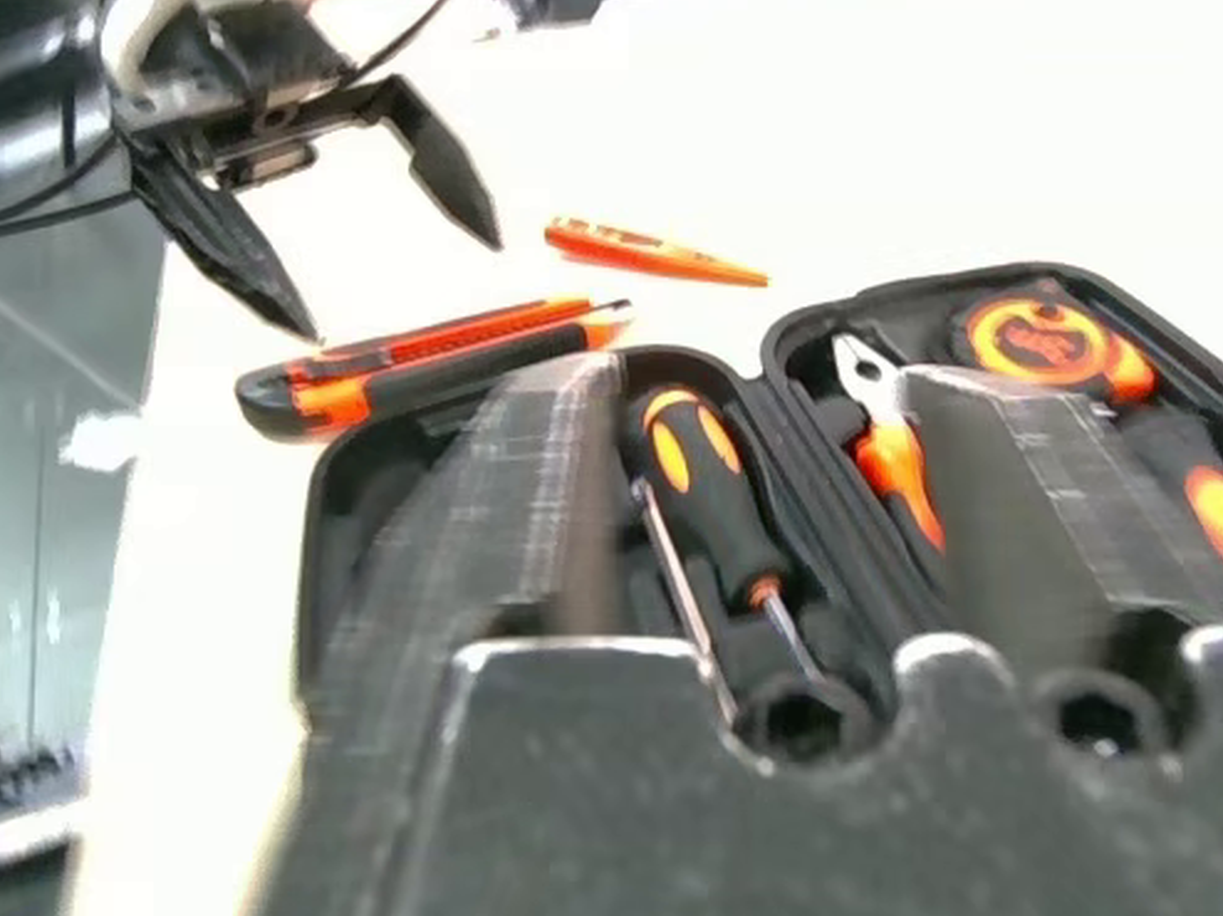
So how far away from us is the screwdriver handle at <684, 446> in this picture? About 30.4 centimetres
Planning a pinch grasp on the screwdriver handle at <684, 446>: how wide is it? About 2.8 centimetres
